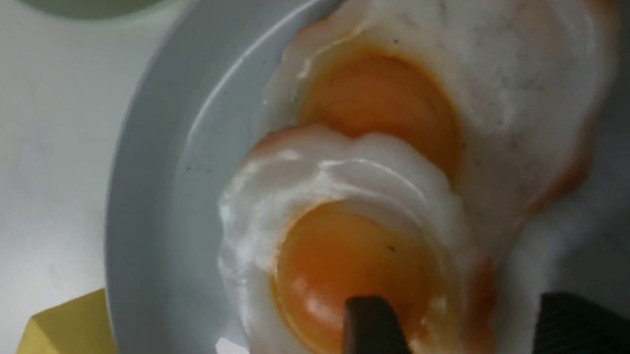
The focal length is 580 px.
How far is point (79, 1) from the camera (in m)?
0.19
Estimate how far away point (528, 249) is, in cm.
13.4
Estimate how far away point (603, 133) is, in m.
0.12
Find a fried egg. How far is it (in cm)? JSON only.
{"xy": [346, 225], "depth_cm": 13.1}
